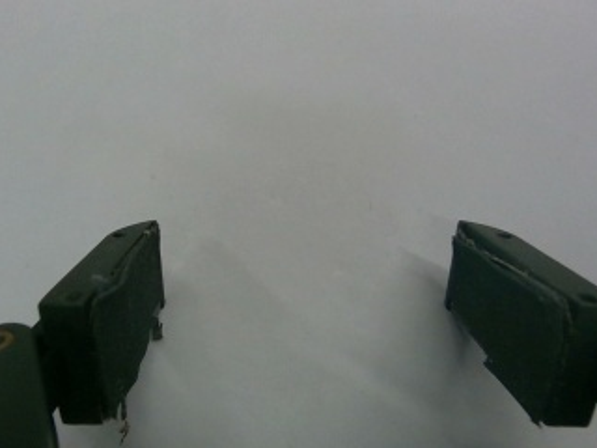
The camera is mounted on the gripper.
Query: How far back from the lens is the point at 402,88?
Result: In camera coordinates, the point at 402,88 has a depth of 17.0 cm.
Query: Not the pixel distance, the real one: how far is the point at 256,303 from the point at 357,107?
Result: The segment joining the point at 256,303 and the point at 357,107 has a length of 8.8 cm.
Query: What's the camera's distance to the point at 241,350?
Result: As far as I can tell, the point at 241,350 is 12.1 cm from the camera.
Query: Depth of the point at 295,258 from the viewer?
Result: From where the picture was taken, the point at 295,258 is about 13.4 cm away.
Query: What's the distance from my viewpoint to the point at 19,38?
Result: Seen from the camera, the point at 19,38 lies at a depth of 16.3 cm.
